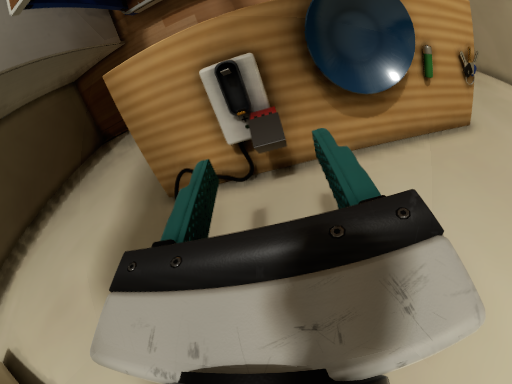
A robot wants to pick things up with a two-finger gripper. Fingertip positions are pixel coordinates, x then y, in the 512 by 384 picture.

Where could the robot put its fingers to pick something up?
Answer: [[244, 138], [291, 125]]

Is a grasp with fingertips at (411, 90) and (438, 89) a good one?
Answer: No

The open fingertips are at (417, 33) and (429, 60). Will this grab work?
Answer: No

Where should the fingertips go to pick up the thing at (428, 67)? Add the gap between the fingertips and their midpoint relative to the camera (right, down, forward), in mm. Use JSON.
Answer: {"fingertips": [[424, 86], [425, 34]], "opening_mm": 82, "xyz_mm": [251, -194, 225]}

